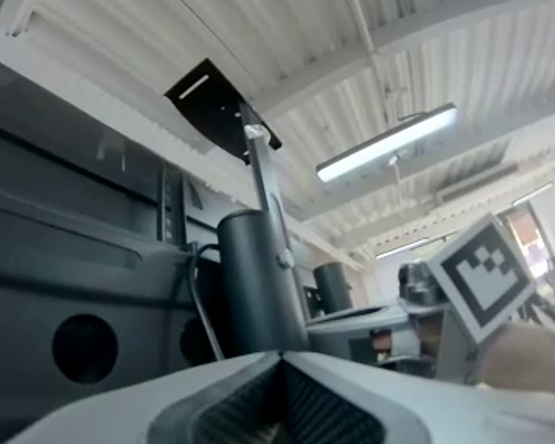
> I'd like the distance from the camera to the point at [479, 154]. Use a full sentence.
The point at [479, 154] appears at a camera distance of 102.2 inches.
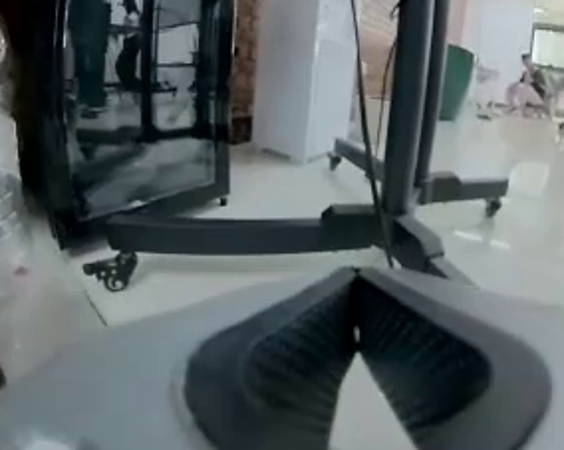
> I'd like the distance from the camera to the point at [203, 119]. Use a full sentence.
The point at [203, 119] appears at a camera distance of 23.8 inches.
